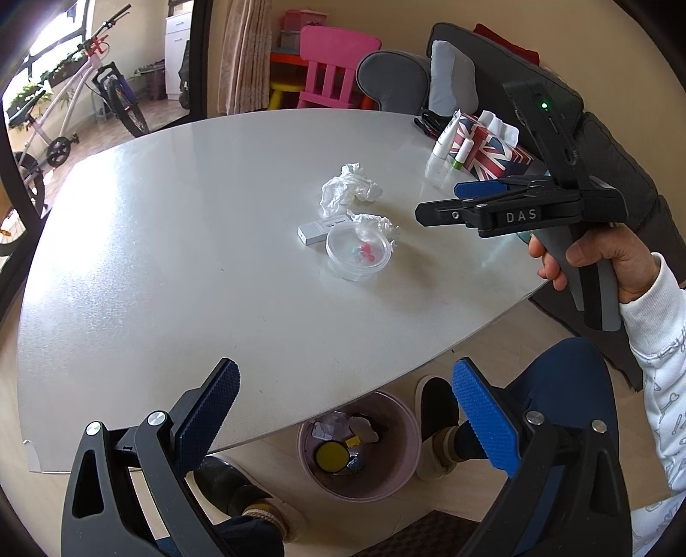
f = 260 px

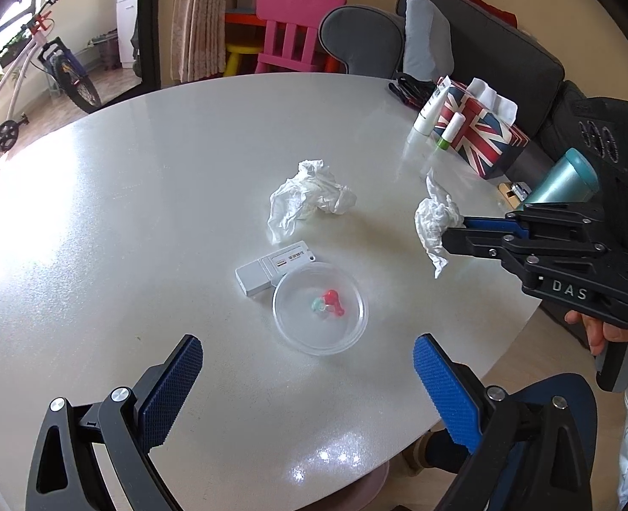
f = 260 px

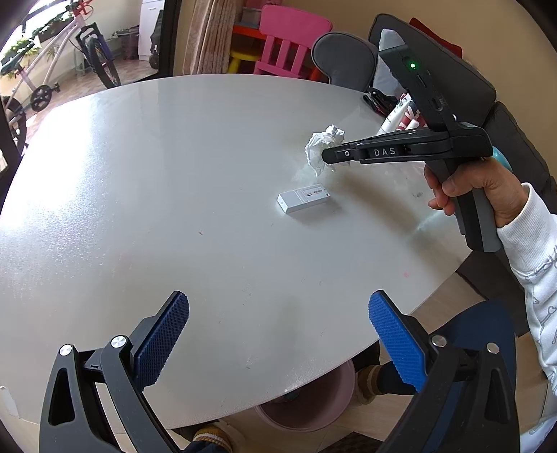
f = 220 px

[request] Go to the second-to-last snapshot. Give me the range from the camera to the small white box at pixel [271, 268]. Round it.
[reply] I'd estimate 18 cm.
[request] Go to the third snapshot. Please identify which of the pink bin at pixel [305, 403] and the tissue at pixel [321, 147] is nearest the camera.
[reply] The tissue sits closer.
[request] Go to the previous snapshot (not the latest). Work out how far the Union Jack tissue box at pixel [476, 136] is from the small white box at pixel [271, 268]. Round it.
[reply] Just about 38 cm.
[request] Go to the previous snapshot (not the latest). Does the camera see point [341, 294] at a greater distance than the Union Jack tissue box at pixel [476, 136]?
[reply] no
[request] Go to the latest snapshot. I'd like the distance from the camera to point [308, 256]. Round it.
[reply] I'd estimate 20 cm.
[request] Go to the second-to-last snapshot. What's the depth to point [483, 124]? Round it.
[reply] Depth: 31 cm.
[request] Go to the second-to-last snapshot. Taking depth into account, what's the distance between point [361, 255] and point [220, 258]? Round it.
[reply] The distance is about 11 cm.
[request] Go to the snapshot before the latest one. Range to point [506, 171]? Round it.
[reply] That's 37 cm.
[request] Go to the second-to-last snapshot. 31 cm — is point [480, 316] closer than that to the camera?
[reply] yes
